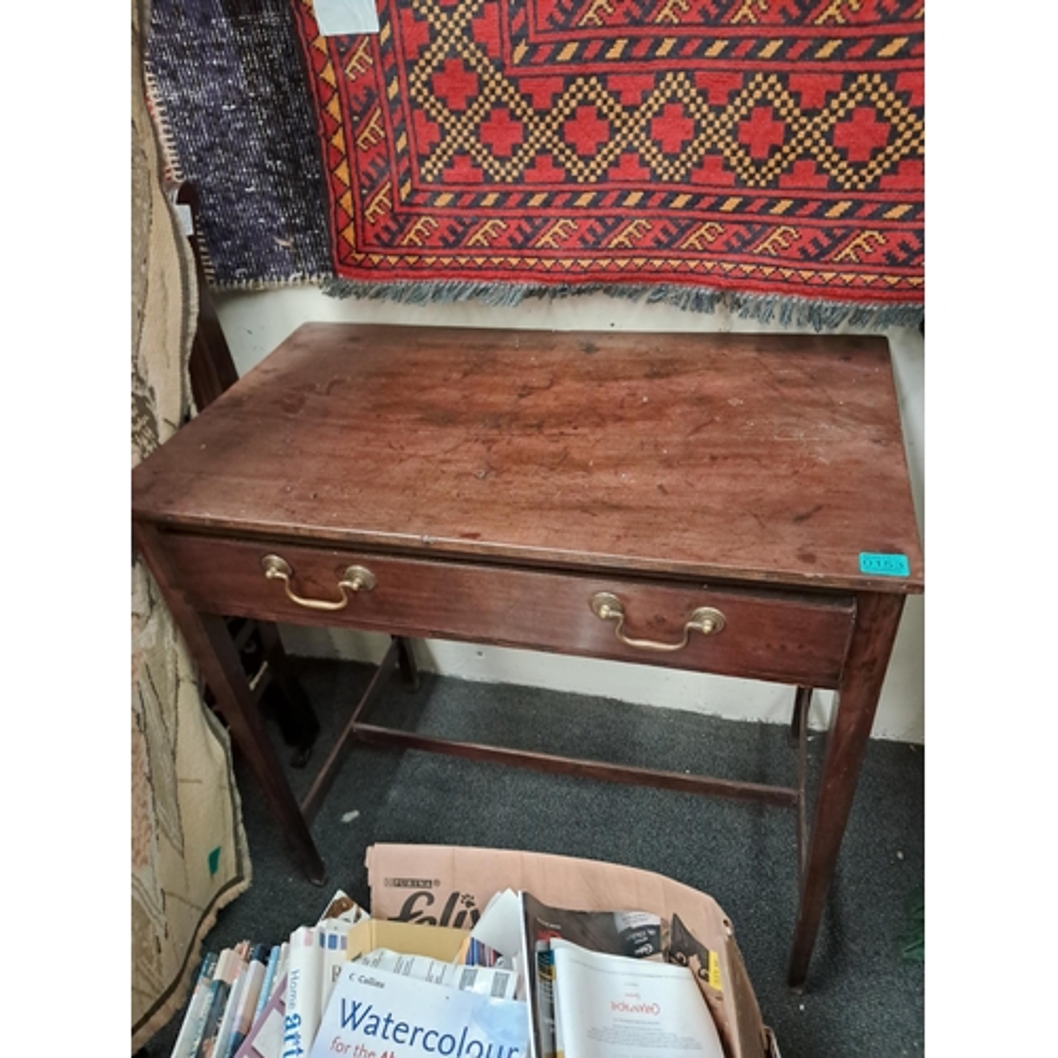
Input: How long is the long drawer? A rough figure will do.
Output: About 0.8 m
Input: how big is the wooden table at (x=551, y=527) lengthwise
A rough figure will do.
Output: About 0.9 m
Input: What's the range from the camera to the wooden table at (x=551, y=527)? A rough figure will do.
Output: About 1.3 m
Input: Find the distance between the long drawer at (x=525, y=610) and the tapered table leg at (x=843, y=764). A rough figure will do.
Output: About 0.4 m
